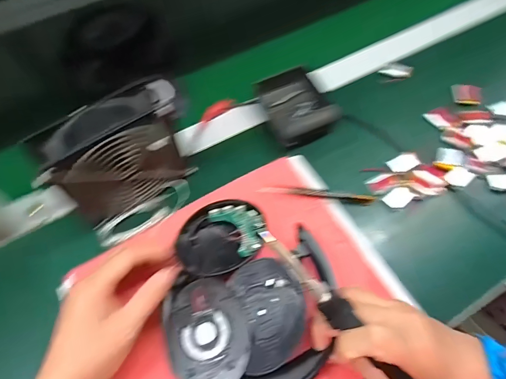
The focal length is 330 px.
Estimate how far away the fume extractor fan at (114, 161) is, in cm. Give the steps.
Opposite edges: (33, 187), (180, 106)
Physical size: about 16.0 cm
Size in pixels = sqrt((180 - 33)^2 + (187 - 106)^2) = 168 px
Distance = focal length * physical size / size in pixels = 330 * 16.0 / 168 = 31.4 cm
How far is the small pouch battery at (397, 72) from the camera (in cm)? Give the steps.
Opposite edges: (377, 71), (413, 71)
Physical size: about 5.0 cm
Size in pixels = 413 - 377 = 36 px
Distance = focal length * physical size / size in pixels = 330 * 5.0 / 36 = 45.8 cm
